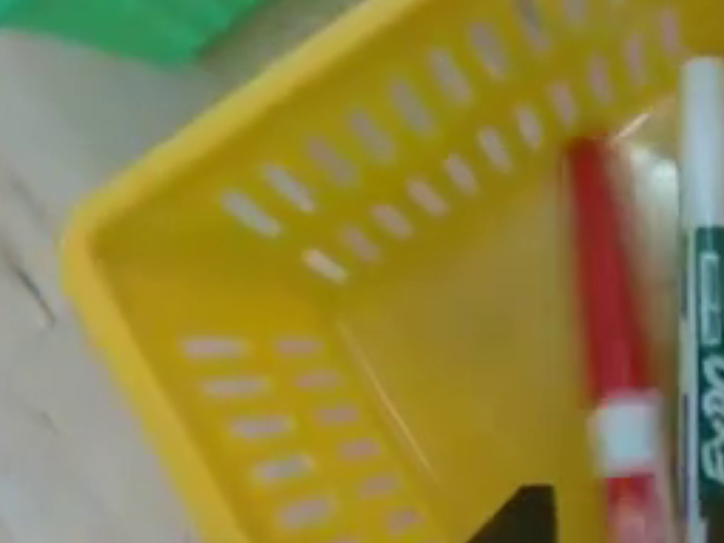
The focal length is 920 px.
Which has the larger depth value, the spot at (455, 513) or the spot at (35, 322)?
Answer: the spot at (35, 322)
Distance from camera to the spot at (26, 308) minus distance to the spot at (699, 183): what is it?
Answer: 4.8 cm
Looking at this photo, is the spot at (677, 413) farther from the camera than the spot at (146, 422)? True or false?
Answer: true
What's the spatial distance between the spot at (26, 308) and the spot at (677, 413)?
Answer: 13.1 cm
